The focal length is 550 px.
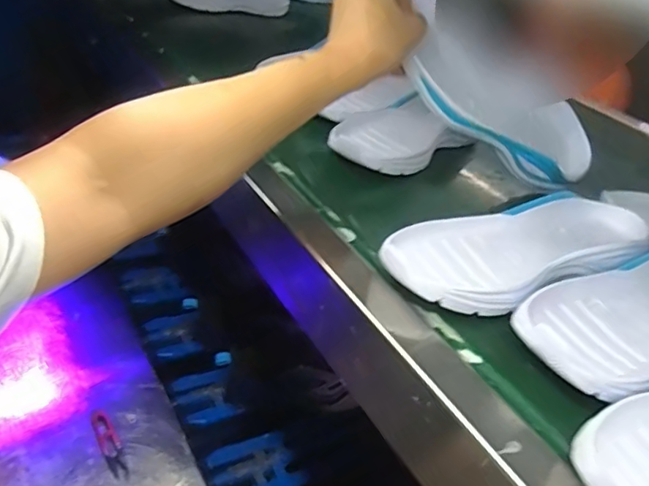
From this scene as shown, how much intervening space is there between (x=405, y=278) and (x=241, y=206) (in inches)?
27.43

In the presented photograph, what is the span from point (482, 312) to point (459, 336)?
28mm

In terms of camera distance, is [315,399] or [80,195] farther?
[315,399]

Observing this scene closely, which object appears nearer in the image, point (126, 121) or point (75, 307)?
point (126, 121)

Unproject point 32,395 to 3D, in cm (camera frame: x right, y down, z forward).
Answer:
(-39.0, 20.4, 70.1)

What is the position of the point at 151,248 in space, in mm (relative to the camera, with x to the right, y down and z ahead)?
(-335, 12, 1043)

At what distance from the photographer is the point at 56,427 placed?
674 mm

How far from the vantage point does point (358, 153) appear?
568 millimetres

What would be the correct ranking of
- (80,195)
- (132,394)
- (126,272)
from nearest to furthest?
(80,195) < (132,394) < (126,272)

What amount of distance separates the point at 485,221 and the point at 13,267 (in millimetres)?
377

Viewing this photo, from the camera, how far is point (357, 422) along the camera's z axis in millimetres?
814

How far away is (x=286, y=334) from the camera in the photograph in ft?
2.77

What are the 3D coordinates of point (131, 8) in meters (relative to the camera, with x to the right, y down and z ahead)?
(-0.347, -0.420, 0.991)

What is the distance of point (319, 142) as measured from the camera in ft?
2.17

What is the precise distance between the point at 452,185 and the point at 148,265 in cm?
58.8

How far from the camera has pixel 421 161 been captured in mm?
610

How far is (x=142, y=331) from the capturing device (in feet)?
2.88

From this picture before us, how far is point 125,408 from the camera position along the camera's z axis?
0.72 m

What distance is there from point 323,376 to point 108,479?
1.068 feet

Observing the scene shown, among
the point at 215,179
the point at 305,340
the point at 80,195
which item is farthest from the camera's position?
the point at 305,340

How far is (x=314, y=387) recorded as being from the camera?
80.8 centimetres

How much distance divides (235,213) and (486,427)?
0.75m
